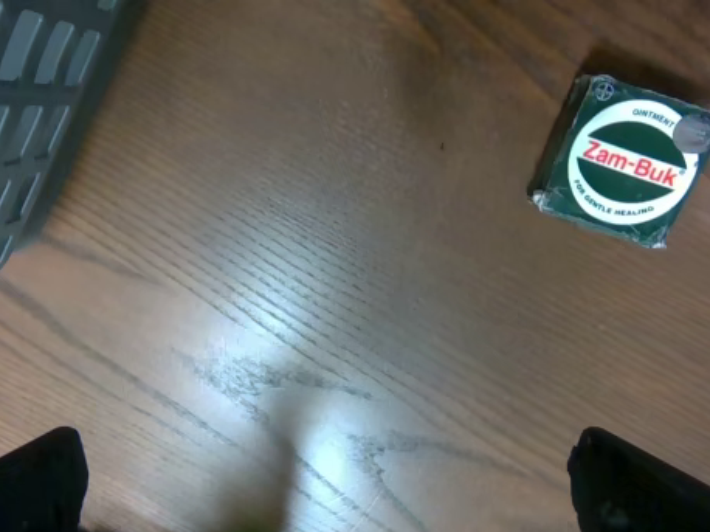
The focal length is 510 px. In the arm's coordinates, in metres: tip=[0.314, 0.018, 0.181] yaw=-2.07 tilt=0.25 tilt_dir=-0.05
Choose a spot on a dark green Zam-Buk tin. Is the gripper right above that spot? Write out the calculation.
Dark green Zam-Buk tin: pixel (627, 154)
Going straight down, the gripper lands at: (359, 260)
Gap right in the image ≈ 0.121 m
Gap up in the image ≈ 0.059 m
Image right, in the arm's axes = (cos(yaw), sin(yaw)) = (cos(-2.07), sin(-2.07)) = (-0.479, -0.878)
Image up, in the arm's axes = (-sin(yaw), cos(yaw)) = (0.878, -0.479)
Move = gap right · image right + gap up · image up = 0.121 · (-0.479, -0.878) + 0.059 · (0.878, -0.479) = (-0.006, -0.134) m
New position = tip + move = (0.314, 0.018) + (-0.006, -0.134) = (0.308, -0.116) m
Length of the move = √((-0.006)² + (-0.134)²) = 0.134 m
Lined up (within 0.02 m)? 0.134 ≥ 0.02, so no
